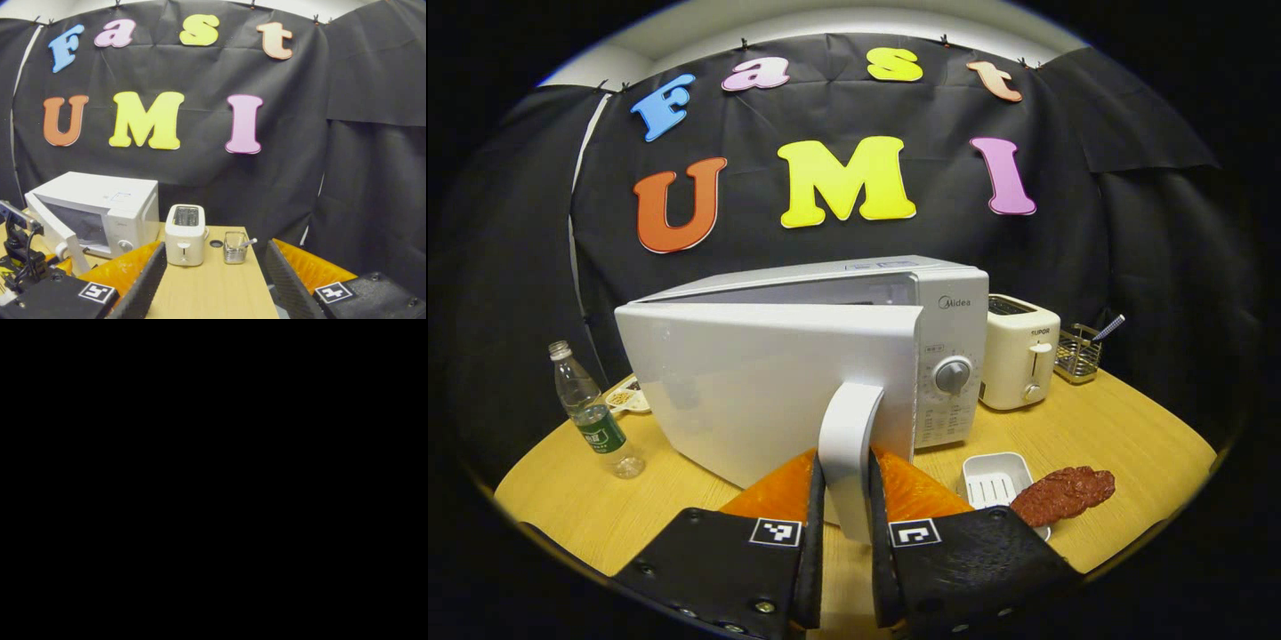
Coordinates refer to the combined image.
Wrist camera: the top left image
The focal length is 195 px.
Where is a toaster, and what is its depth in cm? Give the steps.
Location: (185, 236)
Endpoints: (164, 235), (208, 235)
Size in the image = 208 - 164 = 44 px
True size ≈ 13.7 cm
Distance = focal length × true size / size in the image = 195 × 13.7 / 44 = 60.7 cm
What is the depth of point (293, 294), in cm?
7.9
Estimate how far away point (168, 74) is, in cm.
85.2
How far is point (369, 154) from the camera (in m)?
0.57
